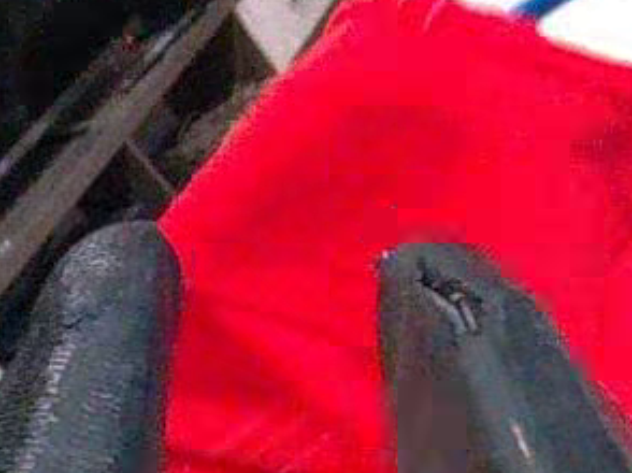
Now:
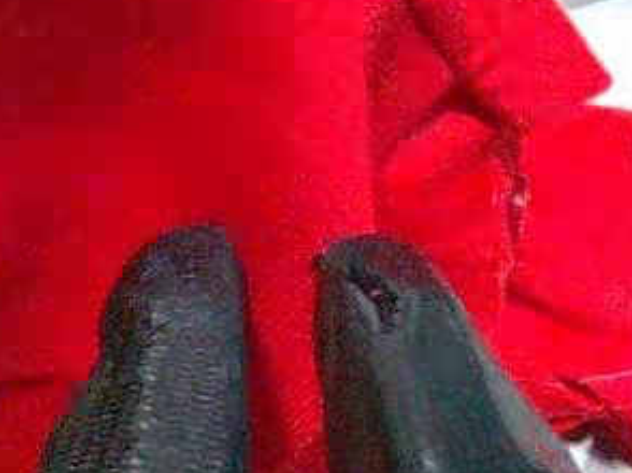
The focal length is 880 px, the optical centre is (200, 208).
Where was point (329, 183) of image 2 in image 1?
moved
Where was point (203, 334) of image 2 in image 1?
on the gripper
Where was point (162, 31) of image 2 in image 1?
moved
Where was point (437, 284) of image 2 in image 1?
on the gripper
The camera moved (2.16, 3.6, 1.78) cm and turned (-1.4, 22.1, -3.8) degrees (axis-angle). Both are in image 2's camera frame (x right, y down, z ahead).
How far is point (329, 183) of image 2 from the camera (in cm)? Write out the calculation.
Match in image 1: it moved, so can't triangulate
Depth: about 10.4 cm
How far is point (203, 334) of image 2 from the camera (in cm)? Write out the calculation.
Match in image 1: it moves with the camera, so can't triangulate
Depth: about 7.6 cm
